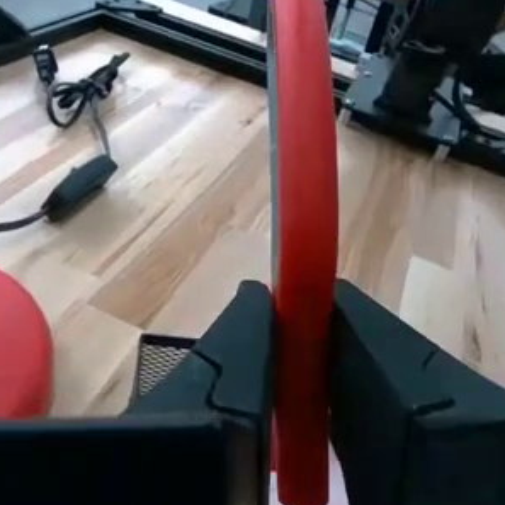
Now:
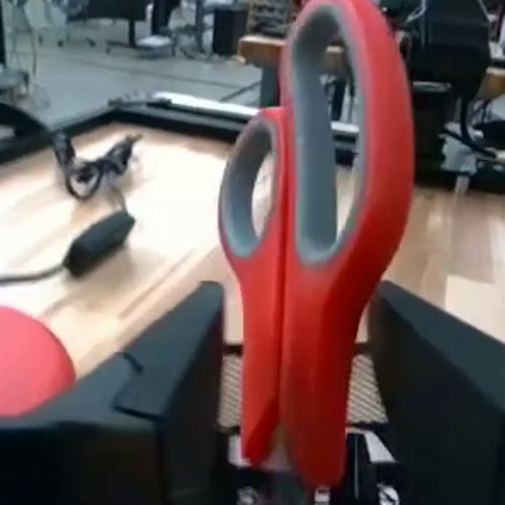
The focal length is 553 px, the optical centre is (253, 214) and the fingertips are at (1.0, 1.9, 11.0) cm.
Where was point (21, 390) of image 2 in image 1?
[1, 365]
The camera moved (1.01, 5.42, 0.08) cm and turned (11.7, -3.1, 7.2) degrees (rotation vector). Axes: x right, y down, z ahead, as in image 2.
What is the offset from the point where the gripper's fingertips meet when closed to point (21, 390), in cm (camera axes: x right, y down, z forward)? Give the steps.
Same point in image 1: (1, 365)
Lens distortion: small
Corrected for the turn = (1, 365) rotated by (-11.7, 3.1, -7.2) degrees = (46, 522)
Disparity in y = 522 - 390 = 132 px
Pixels from centre = 522 - 214 = 308 px
Depth = (focal length × move down - pixels from centre × move ahead) / disparity = (553 × 5.42 - 308 × 0.08) / 132 = (2997.26 - 24.64) / 132 = 2972.62 / 132 = 22.5 cm
Right of the camera ≈ -9.6 cm
Down from the camera ≈ 7.3 cm
From the fingertips = (right, down, depth) - fingertips = (-9.6, 7.3, 22.5) - (1.0, 1.9, 11.0) = (-10.6, 5.4, 11.5) cm
Between the fingers? no
